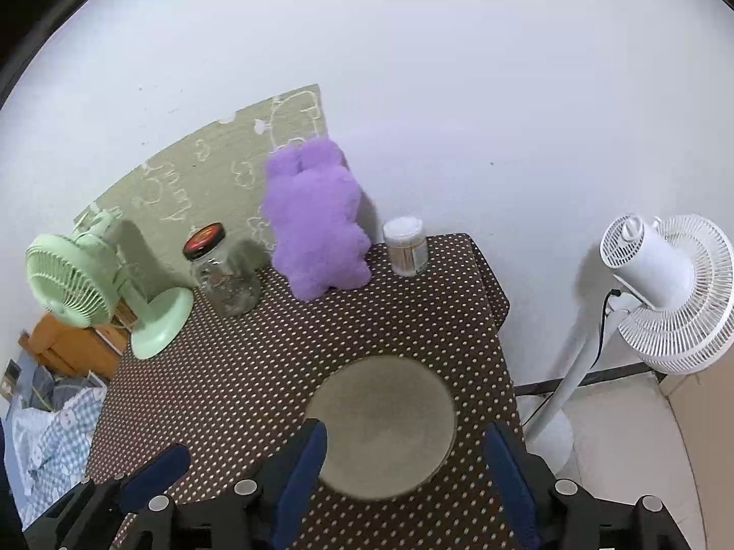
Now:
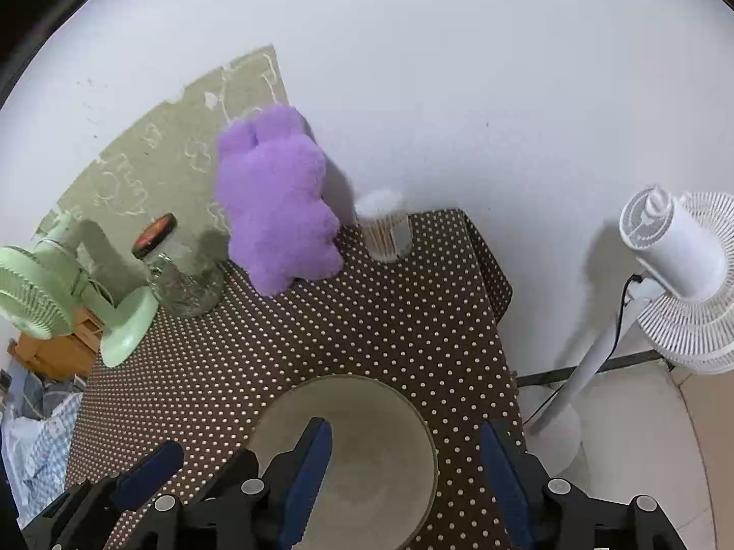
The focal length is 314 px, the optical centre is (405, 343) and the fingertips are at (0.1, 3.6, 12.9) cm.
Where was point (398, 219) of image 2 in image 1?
[419, 242]
